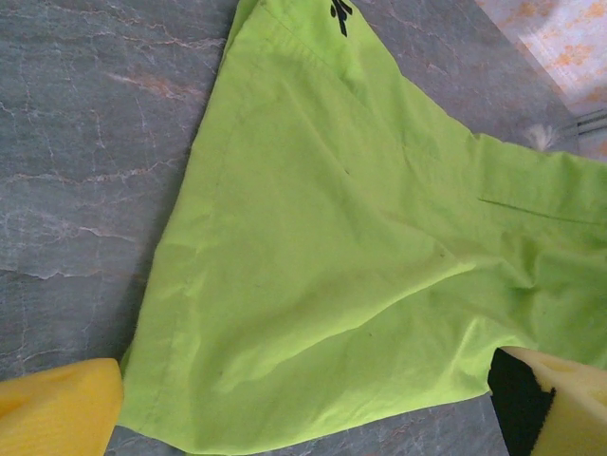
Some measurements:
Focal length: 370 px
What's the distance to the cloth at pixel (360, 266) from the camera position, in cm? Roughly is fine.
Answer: 25 centimeters.
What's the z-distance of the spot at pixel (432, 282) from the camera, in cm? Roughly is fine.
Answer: 27 centimeters.
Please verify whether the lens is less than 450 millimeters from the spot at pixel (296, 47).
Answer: Yes.
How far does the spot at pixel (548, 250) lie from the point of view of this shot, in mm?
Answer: 381 millimeters.
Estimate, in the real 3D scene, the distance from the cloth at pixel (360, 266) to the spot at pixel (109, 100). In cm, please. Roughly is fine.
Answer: 17 centimeters.
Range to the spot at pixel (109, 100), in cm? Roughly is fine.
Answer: 18 centimeters.
